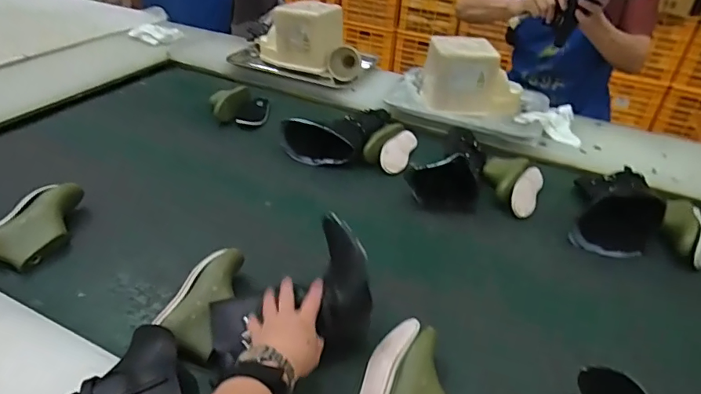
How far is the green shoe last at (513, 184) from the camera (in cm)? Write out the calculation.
Endpoints: (518, 157), (518, 218)
Actual span ≈ 12.8 cm
Span in the image = 218 - 157 = 61 px
Focal length ≈ 480 px
Depth = focal length * actual span / span in the image = 480 * 12.8 / 61 = 100.7 cm
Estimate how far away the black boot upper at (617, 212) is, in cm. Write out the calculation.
Endpoints: (576, 220), (662, 220)
Actual span ≈ 16.8 cm
Span in the image = 662 - 576 = 86 px
Depth = focal length * actual span / span in the image = 480 * 16.8 / 86 = 93.8 cm
